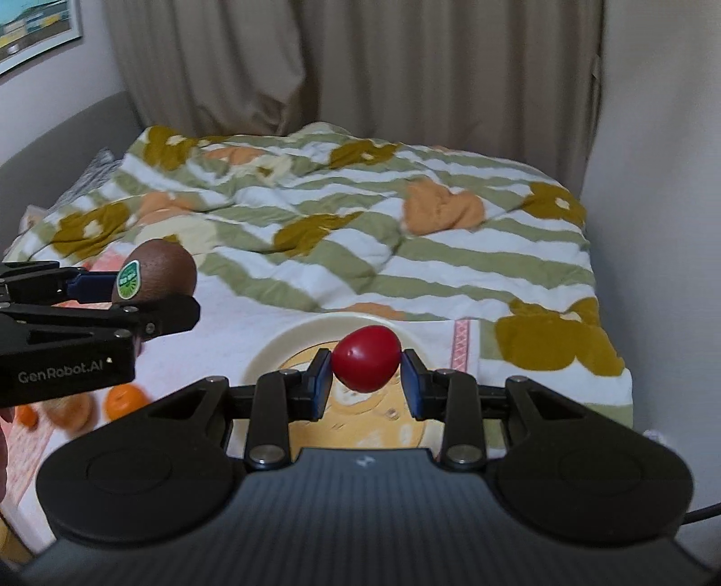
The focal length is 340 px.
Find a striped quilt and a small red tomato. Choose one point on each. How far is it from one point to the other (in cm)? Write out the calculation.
Striped quilt: pixel (361, 226), depth: about 76.1 cm
Small red tomato: pixel (366, 364), depth: about 13.4 cm
Difference in the image plane: about 15.1 cm
Depth difference = 76.1 - 13.4 = 62.7 cm
Distance = sqrt(difference in the image plane^2 + depth difference^2) = sqrt(15.1^2 + 62.7^2) = 64.5 cm
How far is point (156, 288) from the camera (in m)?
0.14
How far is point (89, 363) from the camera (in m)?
0.08
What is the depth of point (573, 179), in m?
1.06
